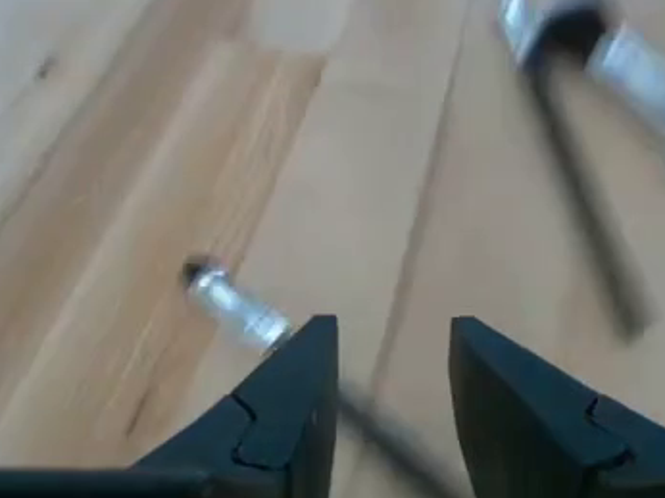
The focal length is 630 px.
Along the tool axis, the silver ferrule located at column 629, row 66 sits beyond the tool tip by 114 mm.
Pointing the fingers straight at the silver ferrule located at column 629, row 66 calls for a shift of 84 mm to the right and 39 mm up.
